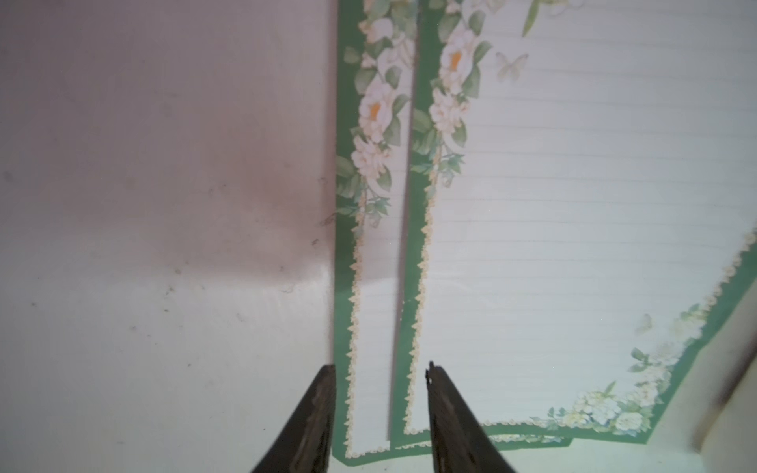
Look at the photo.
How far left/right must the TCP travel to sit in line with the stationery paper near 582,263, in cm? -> Right 10.0 cm
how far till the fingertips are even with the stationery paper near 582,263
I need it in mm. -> 48 mm
